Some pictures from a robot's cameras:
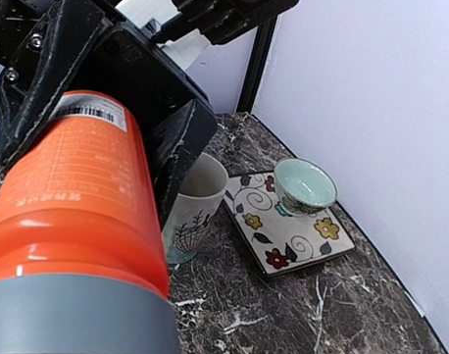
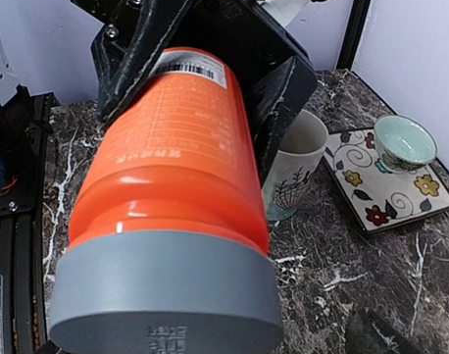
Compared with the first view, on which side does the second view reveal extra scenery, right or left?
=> Left
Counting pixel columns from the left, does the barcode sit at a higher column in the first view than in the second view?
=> No
